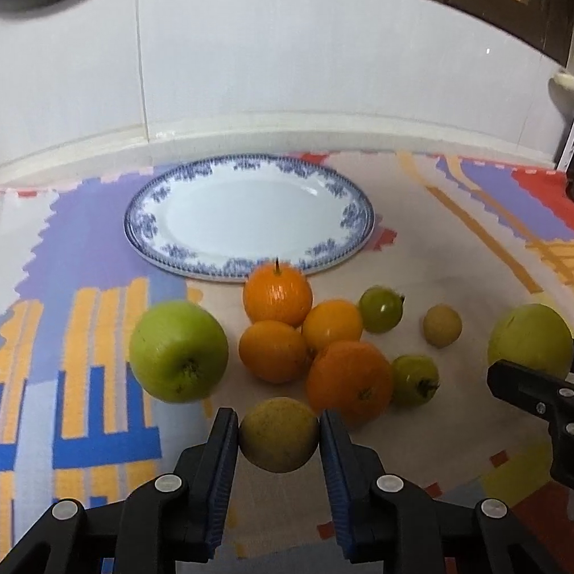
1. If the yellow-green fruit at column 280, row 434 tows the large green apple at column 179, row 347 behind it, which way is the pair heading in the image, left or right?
right
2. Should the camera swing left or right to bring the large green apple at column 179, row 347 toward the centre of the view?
left
